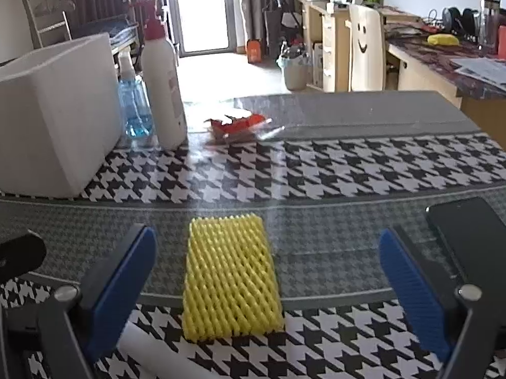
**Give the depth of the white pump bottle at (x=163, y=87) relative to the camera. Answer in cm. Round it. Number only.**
37

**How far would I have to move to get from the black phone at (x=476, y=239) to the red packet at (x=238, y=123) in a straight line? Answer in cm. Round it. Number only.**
31

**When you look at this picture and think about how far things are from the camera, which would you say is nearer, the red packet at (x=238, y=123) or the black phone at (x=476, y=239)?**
black phone

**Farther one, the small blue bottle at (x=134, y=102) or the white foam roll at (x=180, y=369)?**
small blue bottle

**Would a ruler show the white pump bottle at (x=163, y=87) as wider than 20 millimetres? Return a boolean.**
true

